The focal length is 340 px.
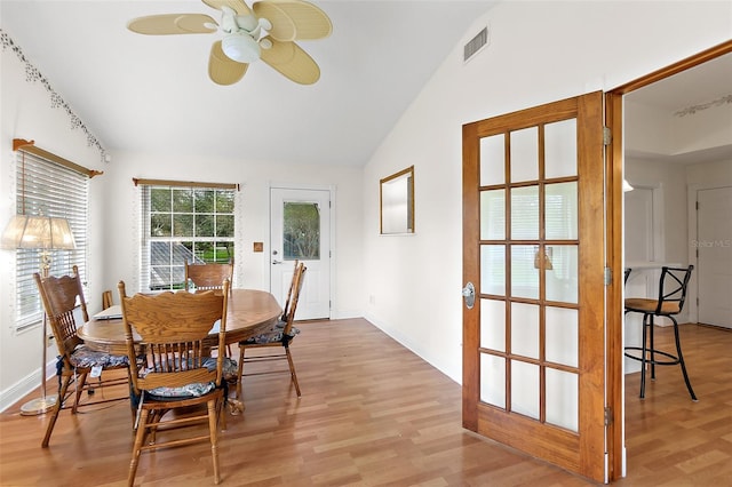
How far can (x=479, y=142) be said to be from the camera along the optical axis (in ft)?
7.30

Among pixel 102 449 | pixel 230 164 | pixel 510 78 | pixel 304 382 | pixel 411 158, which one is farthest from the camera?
pixel 230 164

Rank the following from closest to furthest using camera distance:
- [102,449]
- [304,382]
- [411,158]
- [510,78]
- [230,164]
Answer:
[102,449]
[510,78]
[304,382]
[411,158]
[230,164]

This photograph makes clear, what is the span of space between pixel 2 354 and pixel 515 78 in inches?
166

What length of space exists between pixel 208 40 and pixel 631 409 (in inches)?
171

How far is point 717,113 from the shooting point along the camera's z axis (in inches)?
157

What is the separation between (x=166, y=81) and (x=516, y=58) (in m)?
3.04

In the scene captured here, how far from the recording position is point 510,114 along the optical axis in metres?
2.07

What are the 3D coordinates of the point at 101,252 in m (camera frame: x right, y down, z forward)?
(-3.20, 0.10, 4.16)

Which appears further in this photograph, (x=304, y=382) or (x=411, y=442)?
(x=304, y=382)

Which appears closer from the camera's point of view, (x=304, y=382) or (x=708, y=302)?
(x=304, y=382)

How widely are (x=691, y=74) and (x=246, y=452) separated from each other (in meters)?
4.82

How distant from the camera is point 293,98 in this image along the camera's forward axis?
3.63 m

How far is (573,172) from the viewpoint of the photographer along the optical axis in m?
1.88

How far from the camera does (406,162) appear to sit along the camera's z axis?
157 inches

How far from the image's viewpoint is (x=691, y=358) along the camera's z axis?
3.55 meters

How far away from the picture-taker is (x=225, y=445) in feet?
6.81

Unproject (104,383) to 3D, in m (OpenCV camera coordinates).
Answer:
(-2.07, 1.11, 2.72)

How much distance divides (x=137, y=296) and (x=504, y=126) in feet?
7.18

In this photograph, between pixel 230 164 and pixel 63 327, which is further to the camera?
pixel 230 164

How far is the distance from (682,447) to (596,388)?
2.92ft

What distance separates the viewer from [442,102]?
10.7 feet

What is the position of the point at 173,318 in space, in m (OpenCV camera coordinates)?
(-0.90, 0.35, 1.62)
